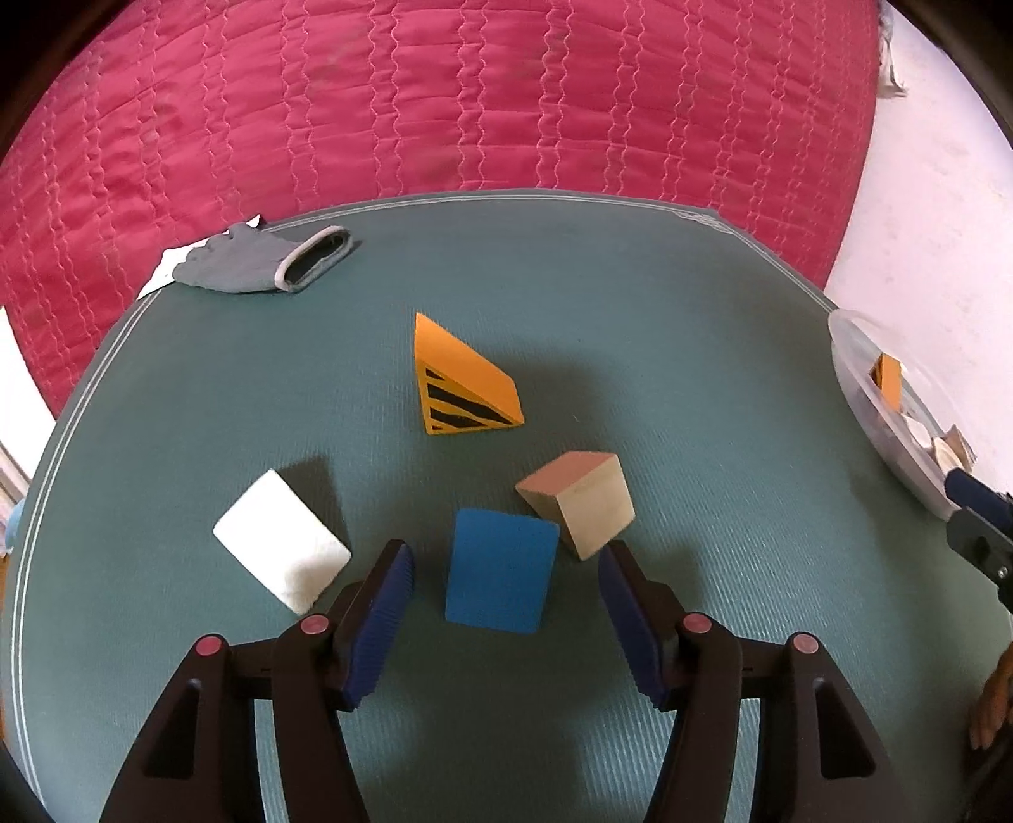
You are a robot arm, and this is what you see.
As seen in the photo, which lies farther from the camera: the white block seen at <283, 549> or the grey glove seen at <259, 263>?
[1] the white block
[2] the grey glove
2

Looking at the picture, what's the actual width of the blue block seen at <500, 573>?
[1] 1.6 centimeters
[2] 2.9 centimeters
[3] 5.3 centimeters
2

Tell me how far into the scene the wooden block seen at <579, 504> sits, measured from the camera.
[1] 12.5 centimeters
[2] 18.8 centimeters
1

